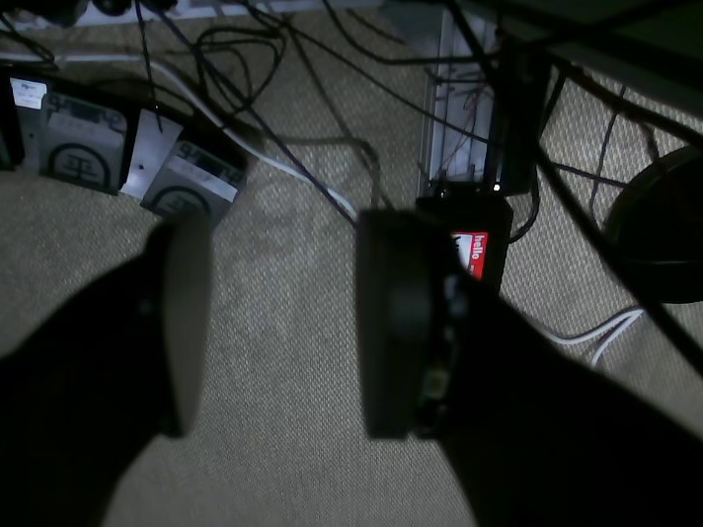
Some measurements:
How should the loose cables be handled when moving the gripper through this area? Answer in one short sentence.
Move slowly around them so they don't get snagged or pulled.
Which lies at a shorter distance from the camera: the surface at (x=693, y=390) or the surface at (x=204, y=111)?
The surface at (x=204, y=111)
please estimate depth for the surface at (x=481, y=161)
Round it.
22 in
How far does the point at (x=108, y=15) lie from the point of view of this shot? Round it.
18 in
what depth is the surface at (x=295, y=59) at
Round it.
22 in
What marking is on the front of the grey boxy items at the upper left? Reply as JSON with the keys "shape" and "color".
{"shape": "circle with a symbol inside", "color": "black"}
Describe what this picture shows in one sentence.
A dim view past two dark, blurry gripper fingers shows a grey-beige woven surface with tangled cables, metal rails, boxy grey items and a dark round container.
